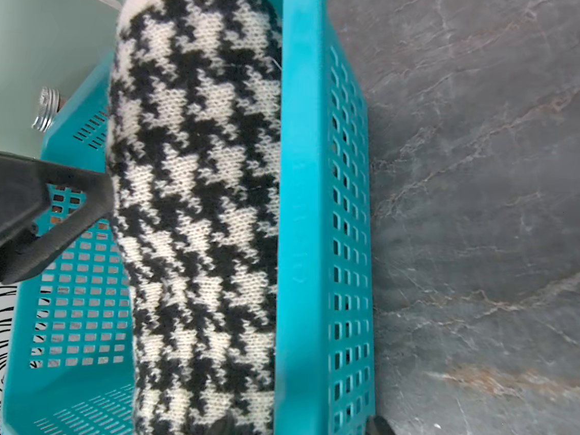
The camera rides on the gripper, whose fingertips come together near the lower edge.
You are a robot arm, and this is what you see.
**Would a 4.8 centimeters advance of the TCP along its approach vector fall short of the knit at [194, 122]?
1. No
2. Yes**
2

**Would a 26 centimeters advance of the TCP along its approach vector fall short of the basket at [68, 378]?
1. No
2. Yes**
1

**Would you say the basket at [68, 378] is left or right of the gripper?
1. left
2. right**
1

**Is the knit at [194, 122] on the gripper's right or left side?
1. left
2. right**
1

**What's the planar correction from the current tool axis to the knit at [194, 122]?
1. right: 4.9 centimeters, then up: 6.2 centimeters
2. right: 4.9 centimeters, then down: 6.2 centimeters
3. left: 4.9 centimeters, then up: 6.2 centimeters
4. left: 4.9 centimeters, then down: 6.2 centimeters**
3

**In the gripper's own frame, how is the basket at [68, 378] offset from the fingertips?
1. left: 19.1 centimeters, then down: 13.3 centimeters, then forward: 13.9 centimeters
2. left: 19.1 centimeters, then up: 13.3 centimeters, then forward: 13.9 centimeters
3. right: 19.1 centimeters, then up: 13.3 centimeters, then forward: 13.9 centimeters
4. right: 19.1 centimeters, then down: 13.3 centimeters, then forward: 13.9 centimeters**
1

